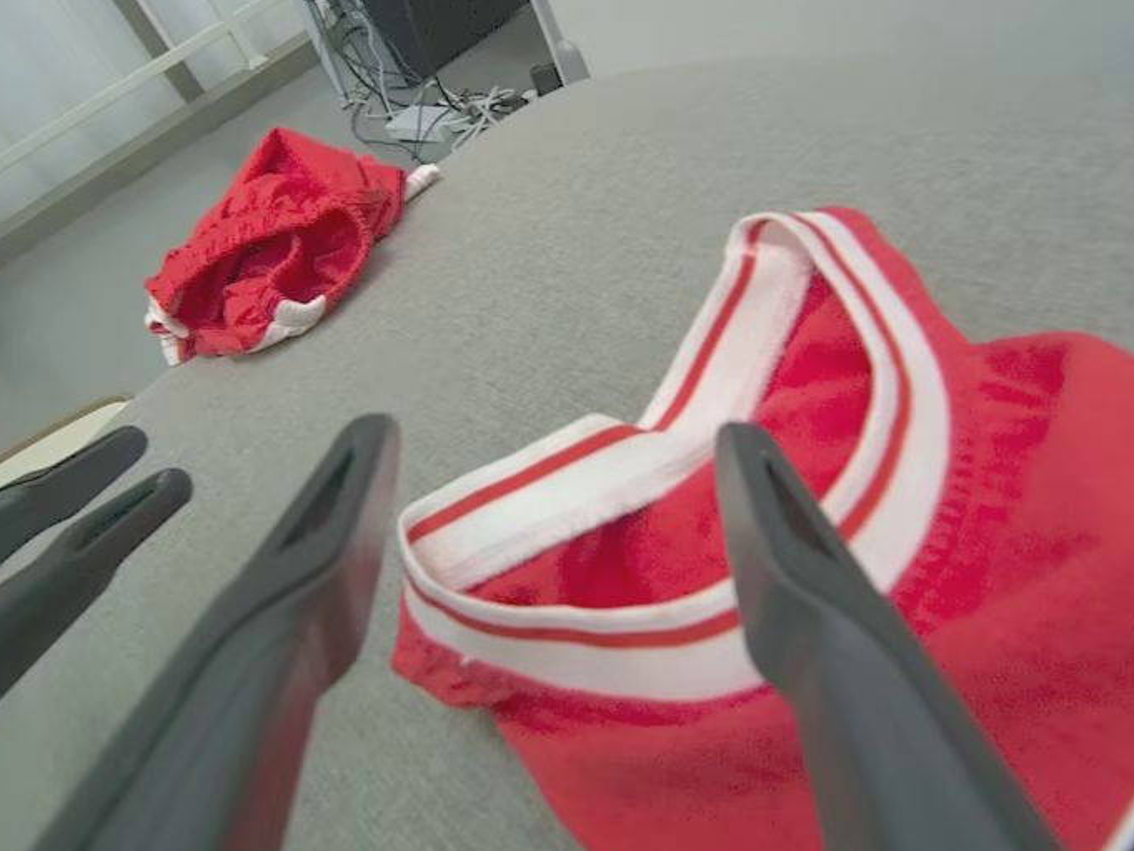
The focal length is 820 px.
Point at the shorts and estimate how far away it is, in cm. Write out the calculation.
Position in the image: (272, 242)
Edge pixels: (183, 362), (354, 155)
Apparent size = sqrt((354 - 183)**2 + (362 - 155)**2) = 268 px
Real size ~ 15.0 cm
Distance = focal length * real size / apparent size = 820 * 15.0 / 268 = 45.9 cm
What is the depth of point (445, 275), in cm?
38.4
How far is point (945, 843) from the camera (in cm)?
6.0
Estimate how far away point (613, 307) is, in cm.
31.6
